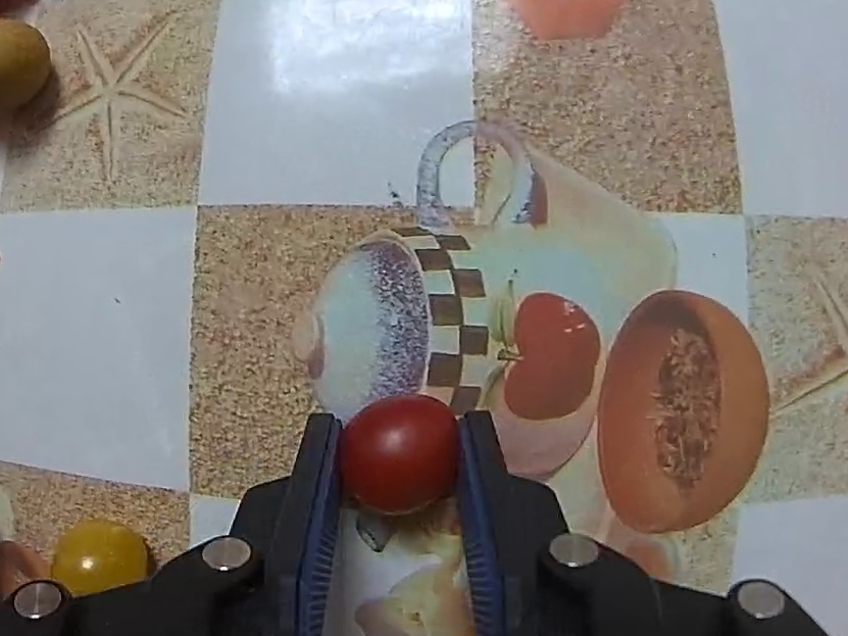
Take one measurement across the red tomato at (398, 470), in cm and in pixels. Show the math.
Actual span ≈ 2.2 cm
Opposite edges: (398, 396), (398, 514)
Apparent span = 514 - 396 = 118 px
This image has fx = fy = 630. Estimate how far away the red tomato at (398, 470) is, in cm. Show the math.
Depth = focal length × actual span / apparent span = 630 × 2.2 / 118 = 11.7 cm
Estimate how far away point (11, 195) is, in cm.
14.6
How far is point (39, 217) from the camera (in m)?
0.145
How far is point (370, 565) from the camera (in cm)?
12.8
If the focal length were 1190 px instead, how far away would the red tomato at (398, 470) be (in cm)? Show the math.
Depth = focal length × actual span / apparent span = 1190 × 2.2 / 118 = 22.2 cm
